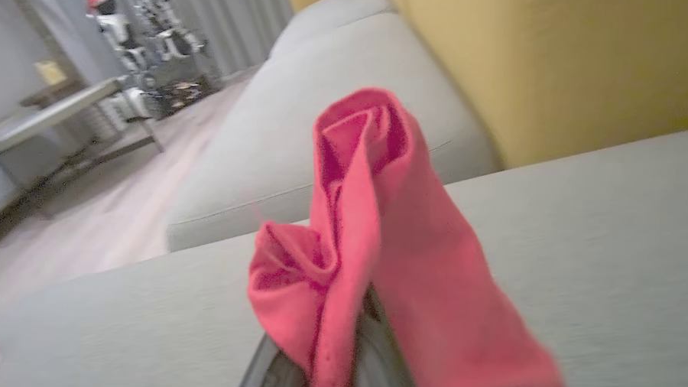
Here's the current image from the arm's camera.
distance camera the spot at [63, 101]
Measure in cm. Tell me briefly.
232.2 cm, roughly.

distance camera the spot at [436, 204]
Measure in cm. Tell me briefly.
11.7 cm, roughly.

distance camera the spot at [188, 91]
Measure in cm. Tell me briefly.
311.6 cm, roughly.

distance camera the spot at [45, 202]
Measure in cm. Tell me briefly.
229.3 cm, roughly.

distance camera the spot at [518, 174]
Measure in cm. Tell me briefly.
37.5 cm, roughly.

